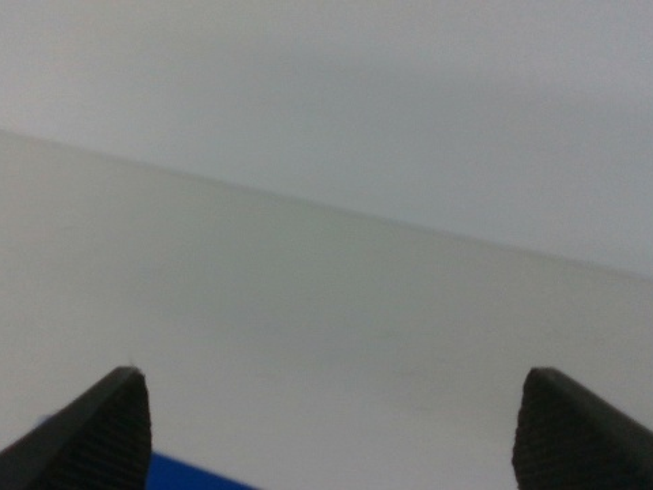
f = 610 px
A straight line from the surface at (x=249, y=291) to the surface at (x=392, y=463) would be 0.19 m long.
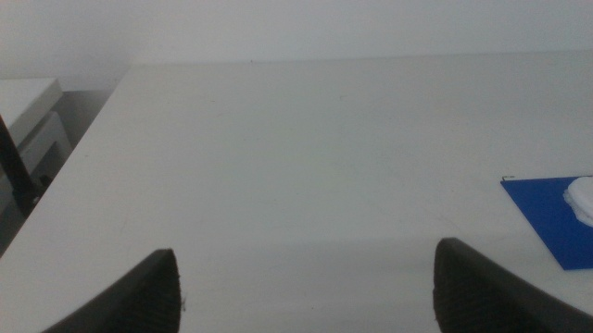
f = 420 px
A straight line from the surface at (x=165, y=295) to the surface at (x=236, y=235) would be 0.21 m long.
